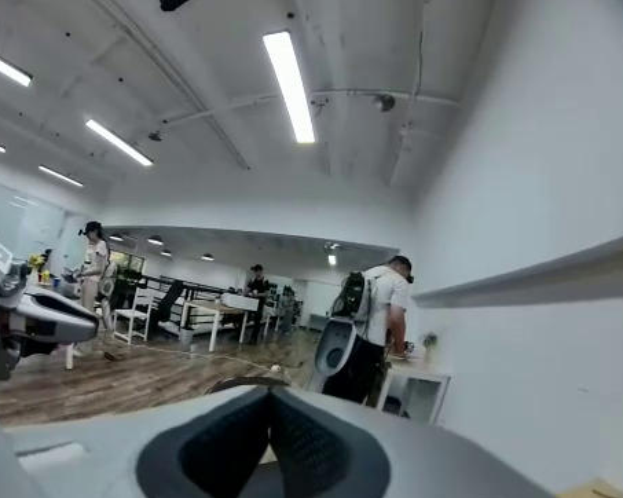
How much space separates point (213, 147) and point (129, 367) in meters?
3.860

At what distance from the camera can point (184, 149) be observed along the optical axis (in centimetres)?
355.3

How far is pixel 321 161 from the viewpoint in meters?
3.708

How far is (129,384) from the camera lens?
1242mm

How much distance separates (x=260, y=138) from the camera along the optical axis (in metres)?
3.252

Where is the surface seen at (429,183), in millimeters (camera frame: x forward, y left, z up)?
(2653, -1569, 886)

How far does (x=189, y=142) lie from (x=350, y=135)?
286.4 cm

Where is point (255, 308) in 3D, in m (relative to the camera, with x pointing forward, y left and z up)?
(4.138, 1.183, -1.264)

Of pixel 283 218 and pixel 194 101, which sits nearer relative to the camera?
pixel 194 101

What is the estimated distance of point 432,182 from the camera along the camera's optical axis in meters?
2.572

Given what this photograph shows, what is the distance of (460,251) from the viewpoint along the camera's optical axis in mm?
1711

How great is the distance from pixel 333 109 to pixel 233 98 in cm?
133.4

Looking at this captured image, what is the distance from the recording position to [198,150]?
3.615 m

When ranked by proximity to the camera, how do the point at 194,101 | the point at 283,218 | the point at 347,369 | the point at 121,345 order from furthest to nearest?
the point at 283,218 → the point at 194,101 → the point at 121,345 → the point at 347,369

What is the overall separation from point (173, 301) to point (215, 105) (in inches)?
131.02

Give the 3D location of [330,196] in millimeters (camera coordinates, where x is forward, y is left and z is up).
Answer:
(3566, -333, 897)

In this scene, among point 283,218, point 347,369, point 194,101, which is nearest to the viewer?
point 347,369

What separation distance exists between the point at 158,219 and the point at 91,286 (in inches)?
113.57

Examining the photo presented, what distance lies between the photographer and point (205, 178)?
398.4 centimetres

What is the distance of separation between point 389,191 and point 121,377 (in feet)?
14.594

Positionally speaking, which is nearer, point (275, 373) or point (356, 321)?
point (356, 321)

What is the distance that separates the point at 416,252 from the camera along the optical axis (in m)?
2.931

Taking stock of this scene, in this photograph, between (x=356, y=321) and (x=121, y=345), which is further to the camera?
(x=121, y=345)
